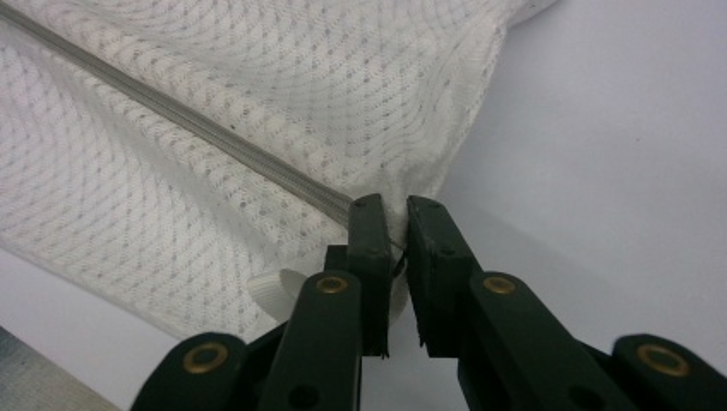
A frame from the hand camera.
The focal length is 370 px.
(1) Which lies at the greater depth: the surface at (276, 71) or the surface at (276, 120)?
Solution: The surface at (276, 71)
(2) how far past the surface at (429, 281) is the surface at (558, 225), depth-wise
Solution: 6.9 centimeters
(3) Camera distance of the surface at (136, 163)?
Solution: 15.0 centimeters
